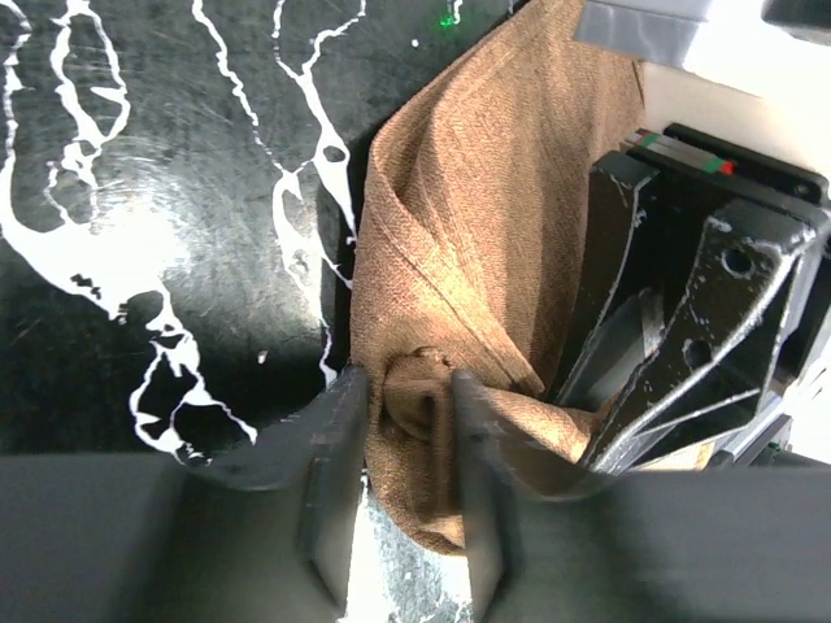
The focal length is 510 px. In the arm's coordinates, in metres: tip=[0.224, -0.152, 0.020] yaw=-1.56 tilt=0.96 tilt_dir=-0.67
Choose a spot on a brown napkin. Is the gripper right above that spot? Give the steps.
Brown napkin: pixel (474, 219)
Going straight down, the gripper lands at: (410, 381)
Offset right in the picture ≈ 0.034 m
Offset up in the picture ≈ 0.048 m
Picture right, in the arm's axes = (cos(yaw), sin(yaw)) = (cos(-1.56), sin(-1.56)) = (0.011, -1.000)
Picture up, in the arm's axes = (-sin(yaw), cos(yaw)) = (1.000, 0.011)
Move = offset right * picture right + offset up * picture up = 0.034 * (0.011, -1.000) + 0.048 * (1.000, 0.011) = (0.048, -0.033) m
Target = tip + move = (0.224, -0.152) + (0.048, -0.033) = (0.272, -0.185) m
Distance to move = sqrt(0.048^2 + (-0.033)^2) = 0.058 m
Lined up (within 0.02 m)? 0.058 >= 0.02, so no
